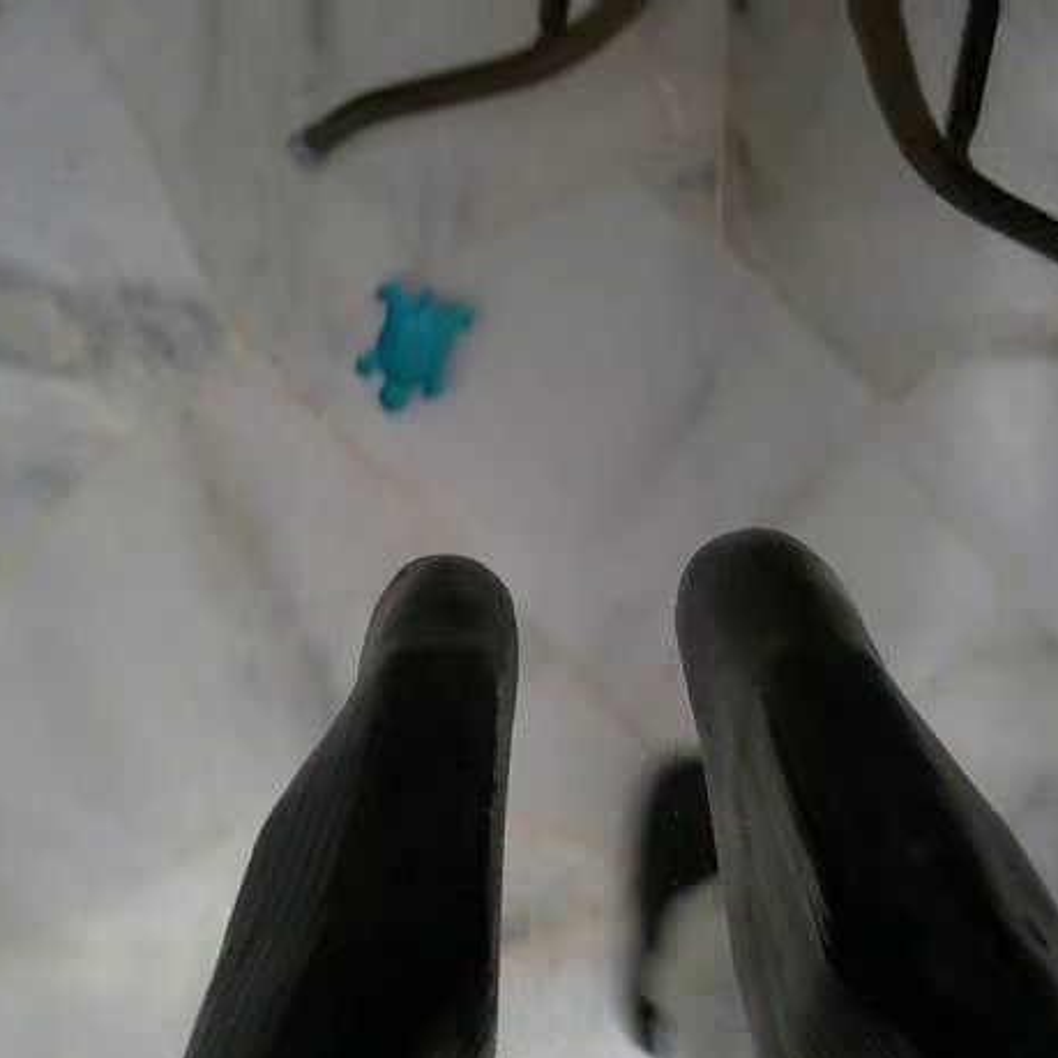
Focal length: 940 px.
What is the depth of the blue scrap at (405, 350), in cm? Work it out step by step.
Real span ≈ 9.2 cm
Opposite edges: (382, 406), (432, 289)
Span in the image = sqrt((432 - 382)^2 + (406 - 289)^2) = 127 px
Depth = focal length * real span / span in the image = 940 * 9.2 / 127 = 68.1 cm
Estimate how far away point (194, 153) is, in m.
0.722
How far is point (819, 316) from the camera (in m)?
0.678
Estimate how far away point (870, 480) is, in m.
0.669
